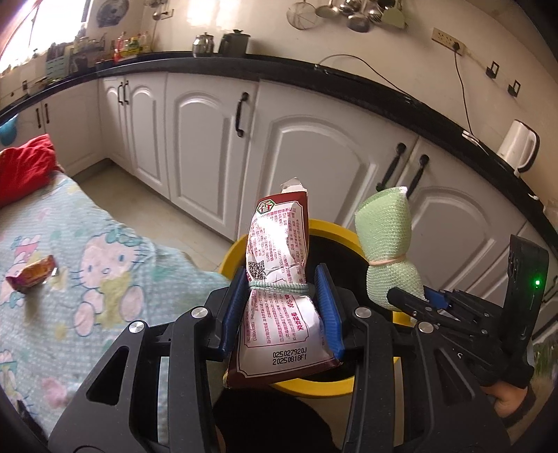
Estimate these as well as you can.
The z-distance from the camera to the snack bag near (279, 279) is 0.103 metres.
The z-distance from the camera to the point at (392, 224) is 0.187 metres.
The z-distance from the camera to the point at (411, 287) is 0.171 metres.
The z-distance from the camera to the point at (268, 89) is 0.445 metres.
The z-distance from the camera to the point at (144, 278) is 0.165 metres.
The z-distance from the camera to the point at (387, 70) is 0.662 metres.
